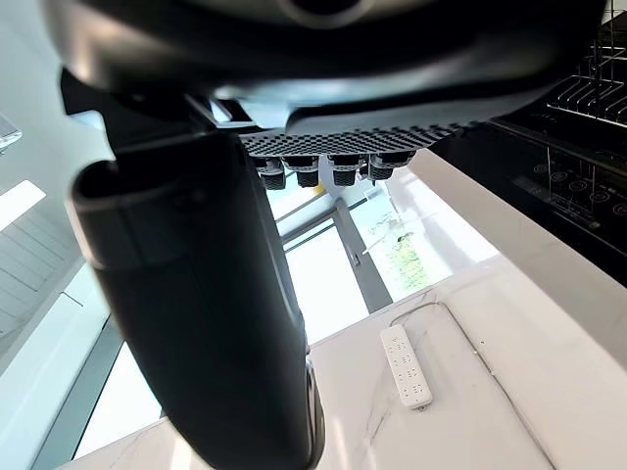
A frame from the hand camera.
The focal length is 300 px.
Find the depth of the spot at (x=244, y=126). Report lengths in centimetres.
6.2 centimetres.
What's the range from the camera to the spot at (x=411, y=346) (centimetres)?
80.6 centimetres.
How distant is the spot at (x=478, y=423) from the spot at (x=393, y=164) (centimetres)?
69.0 centimetres.
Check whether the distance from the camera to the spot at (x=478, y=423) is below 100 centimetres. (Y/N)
Y.
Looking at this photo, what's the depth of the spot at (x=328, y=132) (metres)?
0.060 metres.
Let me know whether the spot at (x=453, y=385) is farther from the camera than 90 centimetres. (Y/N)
N.
